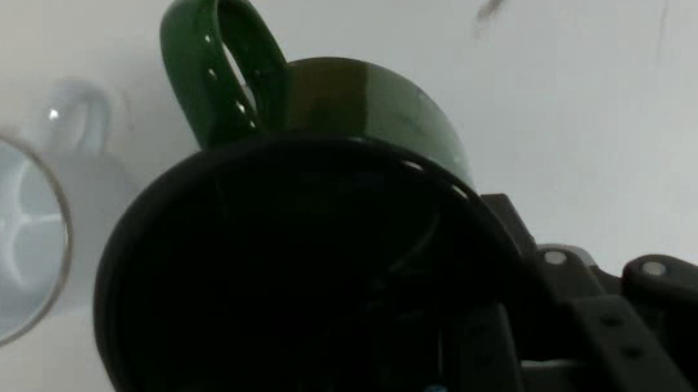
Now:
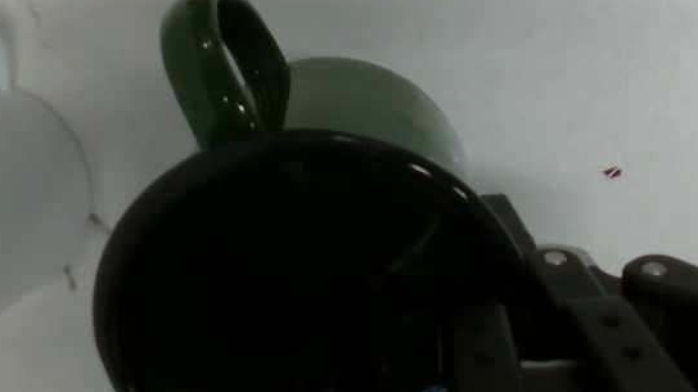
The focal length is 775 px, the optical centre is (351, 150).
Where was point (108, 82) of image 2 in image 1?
[171, 158]
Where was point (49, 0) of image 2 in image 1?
[140, 94]
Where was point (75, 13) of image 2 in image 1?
[157, 105]
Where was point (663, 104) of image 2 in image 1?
[570, 231]
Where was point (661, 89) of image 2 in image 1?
[569, 220]
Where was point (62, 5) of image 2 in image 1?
[148, 99]
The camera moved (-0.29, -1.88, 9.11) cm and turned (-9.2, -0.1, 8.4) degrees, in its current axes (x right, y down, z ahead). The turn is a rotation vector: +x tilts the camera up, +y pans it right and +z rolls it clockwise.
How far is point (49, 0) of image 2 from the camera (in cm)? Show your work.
Match in image 1: (140, 94)
Lens distortion: small
With the camera's turn undone = (140, 94) rotated by (9.2, 0.1, -8.4) degrees = (122, -1)
Shift in x = 122 − 49 = 73 px
Pixels from centre = 122 − 351 = -229 px
Depth = (focal length × move right − pixels from centre × move ahead) / shift = (775 × (-0.29) − (-229) × 9.11) / 73 = (-224.75 − (-2086.19)) / 73 = 1861.44 / 73 = 25.5 cm
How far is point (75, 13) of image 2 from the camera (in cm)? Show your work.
Match in image 1: (157, 105)
Lens distortion: small
With the camera's turn undone = (157, 105) rotated by (9.2, 0.1, -8.4) degrees = (141, 8)
Shift in x = 141 − 75 = 66 px
Pixels from centre = 141 − 351 = -210 px
Depth = (focal length × move right − pixels from centre × move ahead) / shift = (775 × (-0.29) − (-210) × 9.11) / 66 = (-224.75 − (-1913.1)) / 66 = 1688.35 / 66 = 25.6 cm
